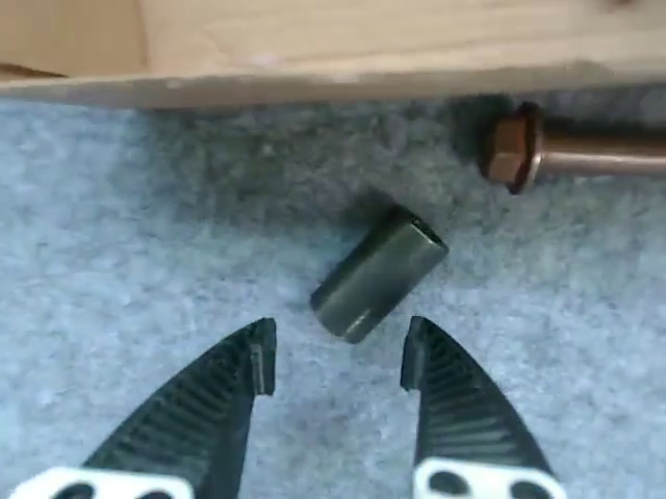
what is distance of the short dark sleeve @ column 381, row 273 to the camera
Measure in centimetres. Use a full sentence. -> The short dark sleeve @ column 381, row 273 sits 14.4 centimetres from the camera.
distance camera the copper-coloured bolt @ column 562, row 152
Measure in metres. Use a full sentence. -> The camera sees the copper-coloured bolt @ column 562, row 152 at a depth of 0.121 metres.
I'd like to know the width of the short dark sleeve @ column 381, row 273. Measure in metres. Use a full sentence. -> The short dark sleeve @ column 381, row 273 is approximately 0.021 metres in width.
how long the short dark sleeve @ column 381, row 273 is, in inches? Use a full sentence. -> In real life, the short dark sleeve @ column 381, row 273 is about 1.8 inches long.
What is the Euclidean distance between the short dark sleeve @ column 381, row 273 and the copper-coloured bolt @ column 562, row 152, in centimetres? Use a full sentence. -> As the crow flies, the short dark sleeve @ column 381, row 273 to the copper-coloured bolt @ column 562, row 152 is 5.9 centimetres.
